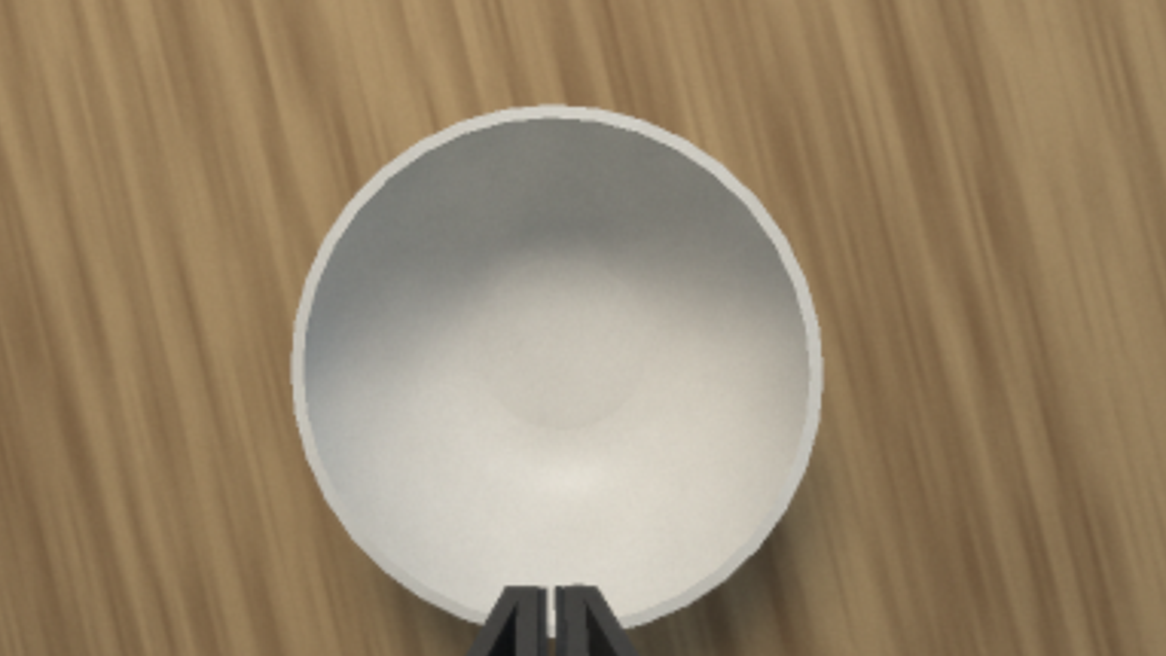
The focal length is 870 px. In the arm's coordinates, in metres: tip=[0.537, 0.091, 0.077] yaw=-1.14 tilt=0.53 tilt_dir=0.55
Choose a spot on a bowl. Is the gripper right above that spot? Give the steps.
Bowl: pixel (557, 364)
Spot straight below the gripper: (582, 392)
Gap right in the picture ≈ -0.007 m
Gap up in the picture ≈ 0.008 m
Picture right, in the arm's axes = (cos(yaw), sin(yaw)) = (cos(-1.14), sin(-1.14)) = (0.418, -0.909)
Picture up, in the arm's axes = (-sin(yaw), cos(yaw)) = (0.909, 0.418)
Move = gap right × picture right + gap up × picture up = -0.007 × (0.418, -0.909) + 0.008 × (0.909, 0.418) = (0.004, 0.010) m
Target = tip + move = (0.537, 0.091) + (0.004, 0.010) = (0.541, 0.101) m
Length of the move = √(0.004² + 0.010²) = 0.011 m
Lined up (within 0.02 m)? 0.011 < 0.02, so yes
